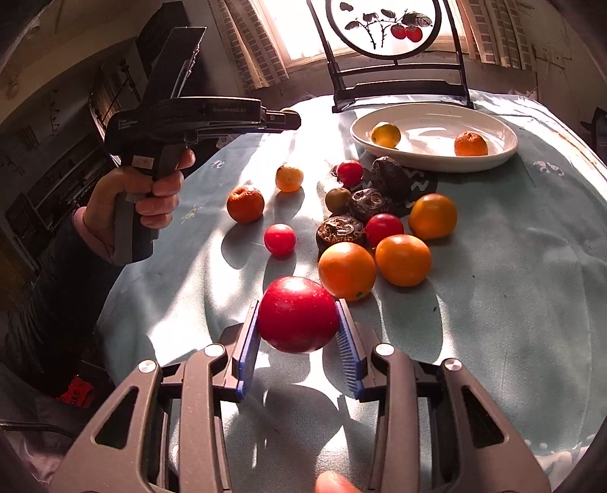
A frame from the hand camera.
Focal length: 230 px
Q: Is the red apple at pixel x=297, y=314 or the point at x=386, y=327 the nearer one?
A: red apple at pixel x=297, y=314
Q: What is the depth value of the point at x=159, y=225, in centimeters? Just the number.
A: 17.8
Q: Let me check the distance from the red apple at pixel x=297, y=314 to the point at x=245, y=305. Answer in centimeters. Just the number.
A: 9.9
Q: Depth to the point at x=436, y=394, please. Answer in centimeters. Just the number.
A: 6.1
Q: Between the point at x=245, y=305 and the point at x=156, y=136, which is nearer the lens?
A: point at x=156, y=136
